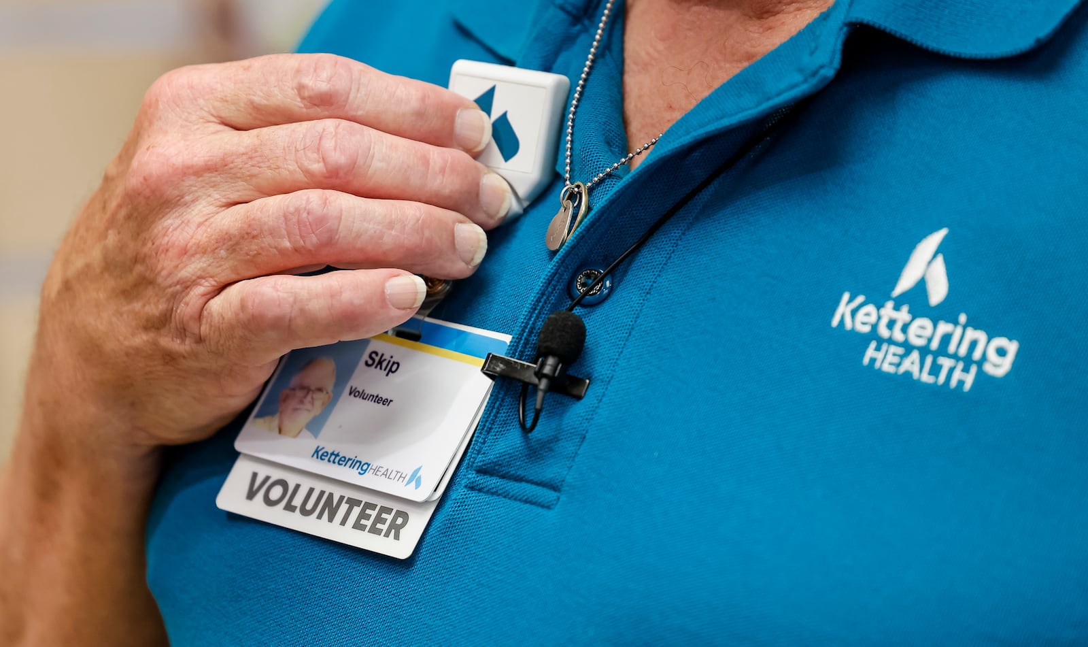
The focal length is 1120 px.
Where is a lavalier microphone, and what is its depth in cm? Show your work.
Position in the image: (547, 365)
Endpoints: (518, 422), (581, 318)
Apparent size = sqrt((581 - 518)**2 + (422 - 318)**2) = 122 px
Actual size ~ 3.3 cm
Distance from the camera = focal length * actual size / apparent size = 1120 * 3.3 / 122 = 30.3 cm
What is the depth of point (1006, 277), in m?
0.274
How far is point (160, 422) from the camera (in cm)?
37.4
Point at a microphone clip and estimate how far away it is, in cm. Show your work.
Position in the image: (533, 375)
Endpoints: (483, 360), (587, 389)
Apparent size = sqrt((587 - 483)**2 + (389 - 360)**2) = 108 px
Actual size ~ 3.0 cm
Distance from the camera = focal length * actual size / apparent size = 1120 * 3.0 / 108 = 31.1 cm
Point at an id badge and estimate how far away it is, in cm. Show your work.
Position in the image: (362, 435)
Endpoints: (239, 513), (508, 339)
Apparent size = sqrt((508 - 239)**2 + (513 - 339)**2) = 320 px
Actual size ~ 9.7 cm
Distance from the camera = focal length * actual size / apparent size = 1120 * 9.7 / 320 = 34.0 cm
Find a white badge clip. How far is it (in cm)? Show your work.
Position in the image: (517, 122)
Endpoints: (493, 63), (541, 190)
Apparent size = sqrt((541 - 493)**2 + (190 - 63)**2) = 136 px
Actual size ~ 4.2 cm
Distance from the camera = focal length * actual size / apparent size = 1120 * 4.2 / 136 = 34.6 cm
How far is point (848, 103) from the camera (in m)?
0.303
